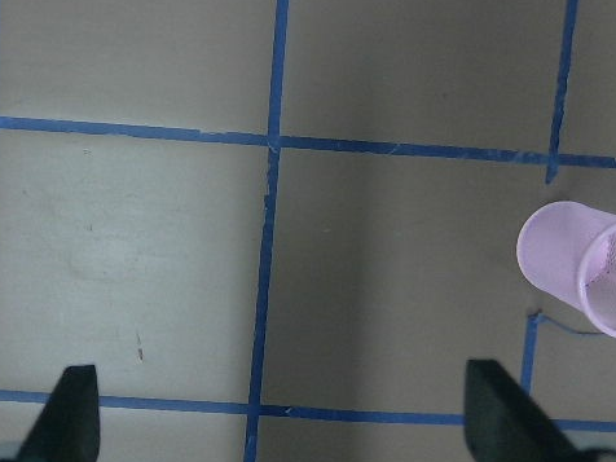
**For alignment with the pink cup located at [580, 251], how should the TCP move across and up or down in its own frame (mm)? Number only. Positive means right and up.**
[237, -39]

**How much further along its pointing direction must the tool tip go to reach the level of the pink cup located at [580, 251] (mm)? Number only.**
271

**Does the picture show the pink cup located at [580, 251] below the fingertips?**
no

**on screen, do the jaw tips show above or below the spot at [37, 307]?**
below

